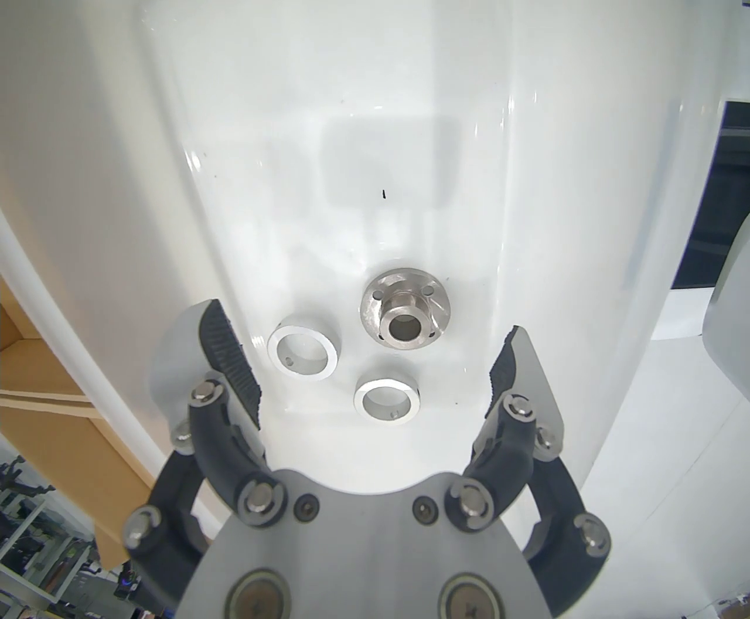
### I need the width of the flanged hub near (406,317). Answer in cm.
5.5 centimetres

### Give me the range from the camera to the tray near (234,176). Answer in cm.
15.3 centimetres

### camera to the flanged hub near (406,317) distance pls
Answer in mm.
166 millimetres

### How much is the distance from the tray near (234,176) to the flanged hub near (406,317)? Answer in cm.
12.6 centimetres

